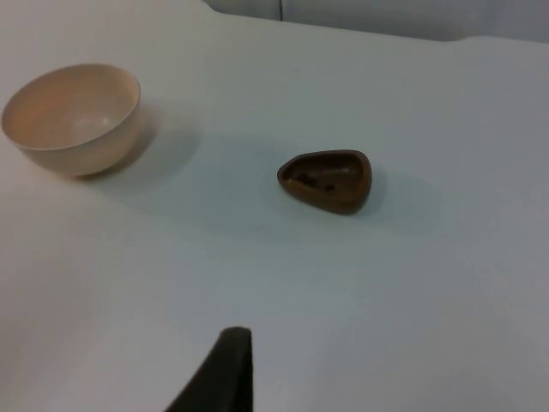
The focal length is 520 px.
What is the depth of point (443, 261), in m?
0.465
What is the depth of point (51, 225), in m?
0.530
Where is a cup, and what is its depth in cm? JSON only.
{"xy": [326, 180], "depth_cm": 53.3}
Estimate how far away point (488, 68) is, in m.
0.649
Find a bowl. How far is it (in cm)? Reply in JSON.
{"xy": [72, 118], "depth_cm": 61.3}
